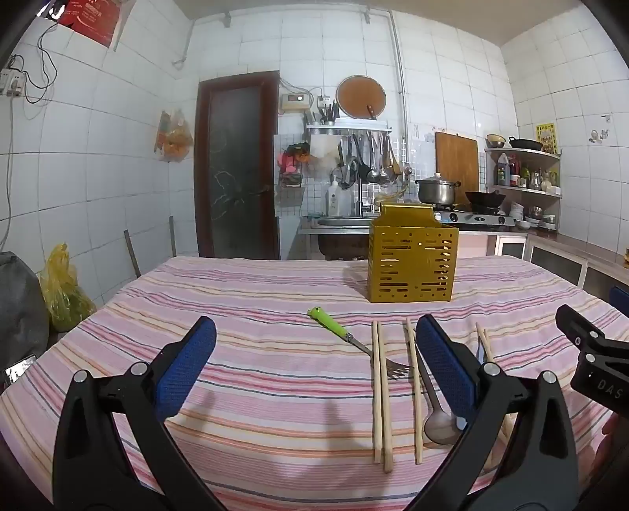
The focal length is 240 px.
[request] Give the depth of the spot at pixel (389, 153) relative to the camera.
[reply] About 1.56 m
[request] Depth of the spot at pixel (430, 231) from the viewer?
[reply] About 0.36 m
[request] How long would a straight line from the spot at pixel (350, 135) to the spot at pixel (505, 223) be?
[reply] About 1.21 m
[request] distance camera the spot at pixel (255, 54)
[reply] About 1.40 m
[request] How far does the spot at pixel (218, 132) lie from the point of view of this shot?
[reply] About 1.57 m
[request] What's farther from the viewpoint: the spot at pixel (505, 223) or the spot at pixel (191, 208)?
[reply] The spot at pixel (191, 208)
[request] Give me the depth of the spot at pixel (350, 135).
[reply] About 1.53 m
